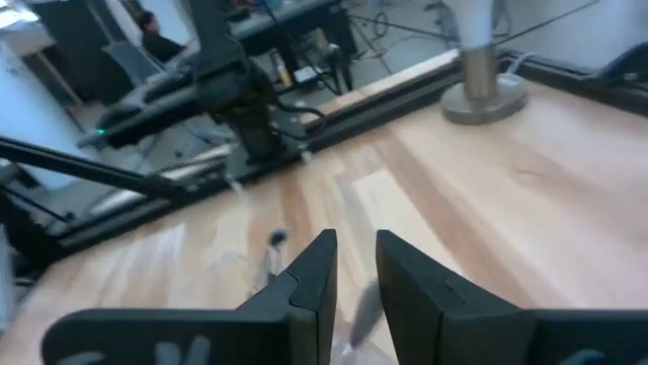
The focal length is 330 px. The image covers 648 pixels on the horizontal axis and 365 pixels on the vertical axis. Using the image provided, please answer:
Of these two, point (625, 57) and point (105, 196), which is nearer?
point (625, 57)

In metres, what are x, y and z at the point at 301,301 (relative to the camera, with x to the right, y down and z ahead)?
(-0.004, 0.022, 0.061)

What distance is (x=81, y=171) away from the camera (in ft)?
1.397

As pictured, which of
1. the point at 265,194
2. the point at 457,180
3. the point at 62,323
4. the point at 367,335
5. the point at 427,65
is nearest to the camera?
the point at 62,323

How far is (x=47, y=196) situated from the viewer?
3.428m

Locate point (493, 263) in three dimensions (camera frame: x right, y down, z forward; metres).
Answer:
(0.121, 0.057, 0.235)

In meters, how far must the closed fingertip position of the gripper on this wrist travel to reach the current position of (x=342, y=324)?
0.153

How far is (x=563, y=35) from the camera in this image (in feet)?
7.902

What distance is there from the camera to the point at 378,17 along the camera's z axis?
4218 millimetres

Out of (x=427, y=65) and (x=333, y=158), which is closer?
(x=333, y=158)

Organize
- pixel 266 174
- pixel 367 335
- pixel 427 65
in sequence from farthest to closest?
pixel 427 65, pixel 266 174, pixel 367 335

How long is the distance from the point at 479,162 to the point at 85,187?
12.991 feet

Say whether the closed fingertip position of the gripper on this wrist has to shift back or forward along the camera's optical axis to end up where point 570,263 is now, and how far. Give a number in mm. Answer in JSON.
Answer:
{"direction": "forward", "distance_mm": 105}

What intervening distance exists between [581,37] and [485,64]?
267.6cm

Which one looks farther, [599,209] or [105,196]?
[105,196]

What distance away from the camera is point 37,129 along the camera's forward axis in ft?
10.653

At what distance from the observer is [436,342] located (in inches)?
2.42

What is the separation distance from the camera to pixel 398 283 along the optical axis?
82 millimetres

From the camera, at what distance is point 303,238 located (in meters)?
0.329

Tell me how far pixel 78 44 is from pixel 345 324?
3.887 meters

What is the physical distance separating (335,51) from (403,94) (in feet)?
2.778

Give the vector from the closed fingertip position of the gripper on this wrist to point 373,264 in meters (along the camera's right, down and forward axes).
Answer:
(0.029, 0.048, 0.163)

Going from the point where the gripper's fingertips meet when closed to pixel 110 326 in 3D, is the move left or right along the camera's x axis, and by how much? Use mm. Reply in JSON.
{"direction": "left", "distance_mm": 34}

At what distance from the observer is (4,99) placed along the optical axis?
307.8cm

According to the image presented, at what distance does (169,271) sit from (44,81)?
4572 millimetres

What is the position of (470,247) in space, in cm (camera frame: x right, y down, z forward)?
(11.1, 4.9, 25.2)

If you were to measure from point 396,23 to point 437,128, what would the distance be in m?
4.132
